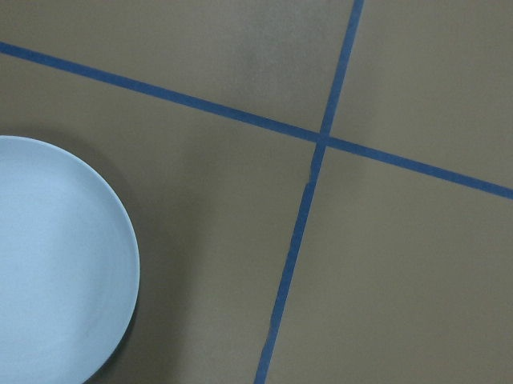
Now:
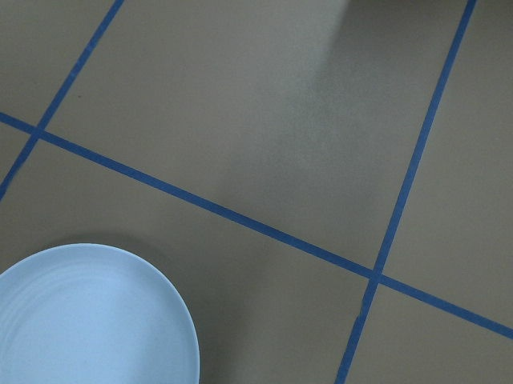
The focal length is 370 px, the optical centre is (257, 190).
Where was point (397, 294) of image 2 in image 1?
[346, 155]
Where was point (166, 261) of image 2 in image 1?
[91, 151]
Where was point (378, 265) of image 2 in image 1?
[324, 127]
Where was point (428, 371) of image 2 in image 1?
[383, 227]
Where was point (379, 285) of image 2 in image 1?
[327, 147]
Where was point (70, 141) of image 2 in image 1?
out of view
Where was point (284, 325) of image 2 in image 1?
[231, 201]
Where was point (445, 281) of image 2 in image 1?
[395, 135]
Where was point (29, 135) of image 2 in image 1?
out of view
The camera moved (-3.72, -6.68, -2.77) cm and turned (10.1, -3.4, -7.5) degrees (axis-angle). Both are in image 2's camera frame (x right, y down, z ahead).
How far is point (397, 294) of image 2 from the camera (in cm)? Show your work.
Match in image 1: (346, 155)
Lens distortion: small
Without the rotation = (346, 155) rotated by (-10.1, 3.4, 7.5) degrees = (369, 234)
Shift in y = 234 − 294 = -60 px
Pixels from centre = 234 − 190 = 44 px
Depth = (focal length × move down − pixels from centre × move ahead) / shift = (370 × (-6.68) − 44 × (-2.77)) / (-60) = (-2471.6 − (-121.88)) / (-60) = -2349.72 / (-60) = 39.2 cm
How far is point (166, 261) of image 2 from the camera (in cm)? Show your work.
Match in image 1: (91, 151)
Lens distortion: small
Without the rotation = (91, 151) rotated by (-10.1, 3.4, 7.5) degrees = (120, 197)
Shift in y = 197 − 261 = -64 px
Pixels from centre = 197 − 190 = 7 px
Depth = (focal length × move down − pixels from centre × move ahead) / shift = (370 × (-6.68) − 7 × (-2.77)) / (-64) = (-2471.6 − (-19.39)) / (-64) = -2452.21 / (-64) = 38.3 cm
